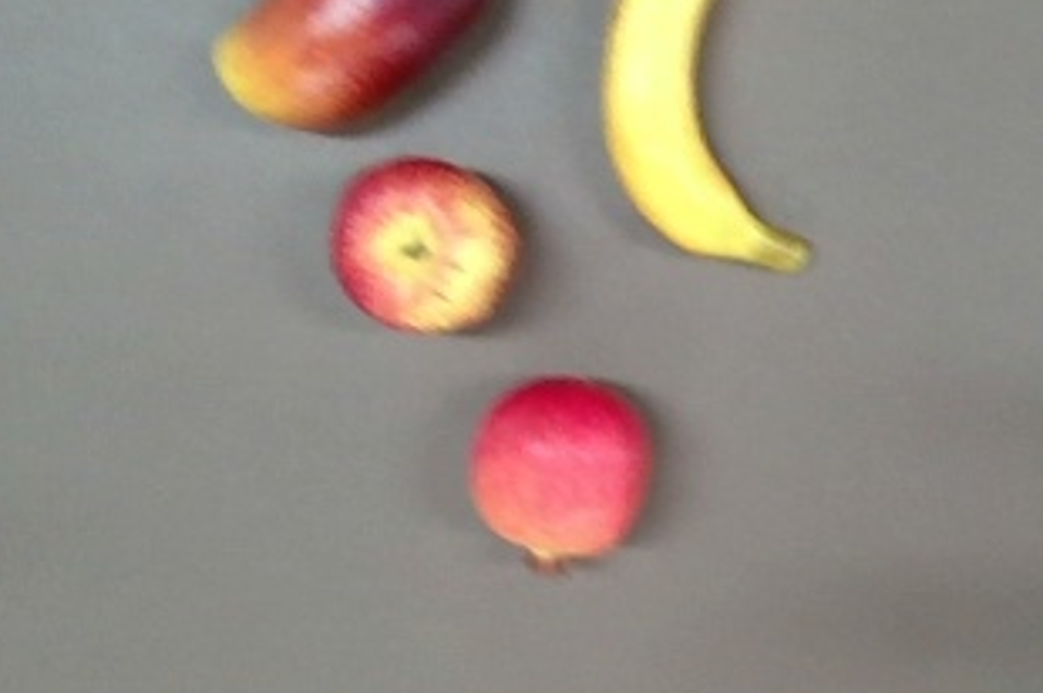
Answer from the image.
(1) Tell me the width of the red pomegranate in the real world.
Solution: around 7.8 cm
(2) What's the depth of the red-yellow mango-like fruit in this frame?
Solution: around 51.9 cm
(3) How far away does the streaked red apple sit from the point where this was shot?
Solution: around 52.8 cm
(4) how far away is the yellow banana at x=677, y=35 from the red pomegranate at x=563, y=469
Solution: around 18.5 cm
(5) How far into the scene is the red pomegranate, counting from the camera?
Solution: around 54.3 cm
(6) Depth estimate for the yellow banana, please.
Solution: around 53.5 cm
